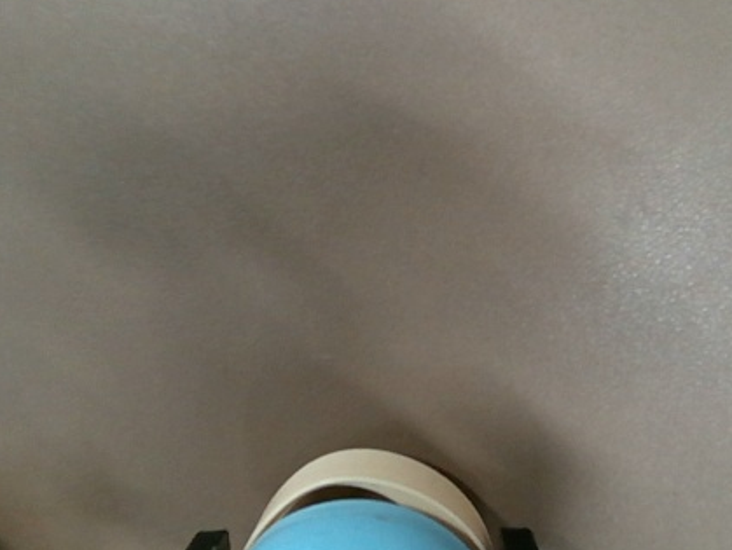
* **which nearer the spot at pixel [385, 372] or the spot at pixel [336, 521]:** The spot at pixel [336, 521].
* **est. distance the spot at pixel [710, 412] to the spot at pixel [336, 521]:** 0.084 m.
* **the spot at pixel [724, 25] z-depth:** 0.132 m.
